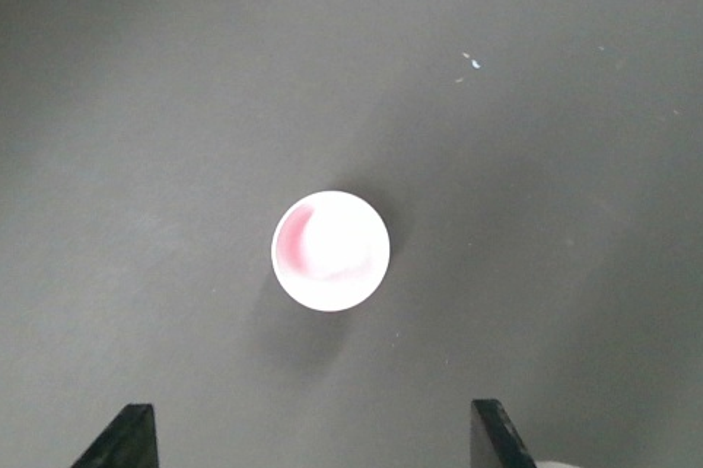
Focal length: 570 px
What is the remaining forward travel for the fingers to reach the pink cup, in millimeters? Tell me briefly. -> About 239 mm, forward only.
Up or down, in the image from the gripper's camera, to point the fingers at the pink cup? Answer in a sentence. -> Shift up.
